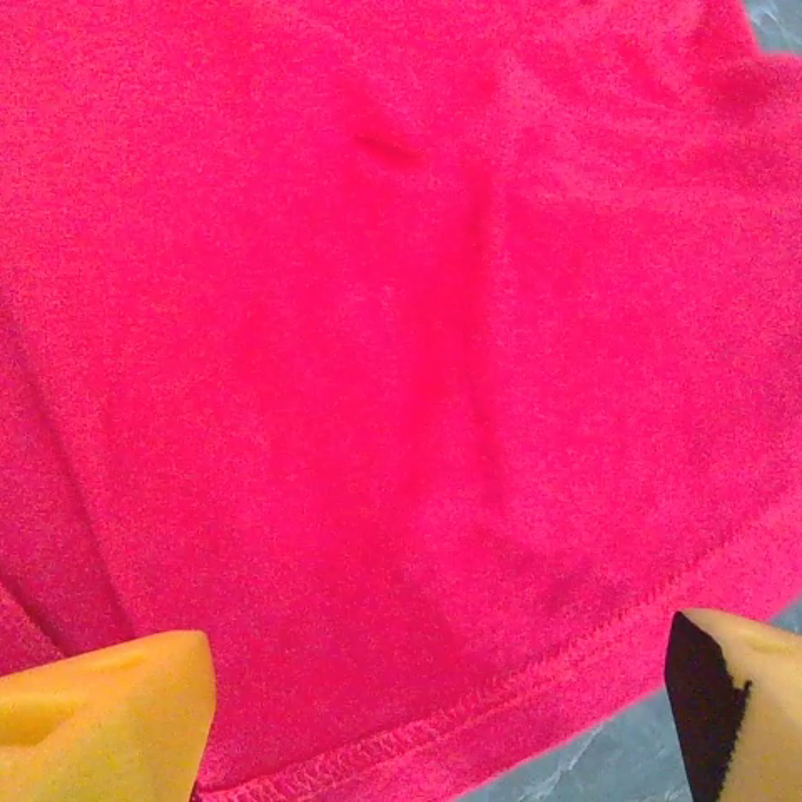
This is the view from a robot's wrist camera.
Would the tool's pointing direction hit within 30 mm of the stitched hem at (456, 702)?
1) No
2) Yes
1) No

Would the hand remain short of the stitched hem at (456, 702) following a 30 mm forward move along its axis?
1) Yes
2) No
1) Yes

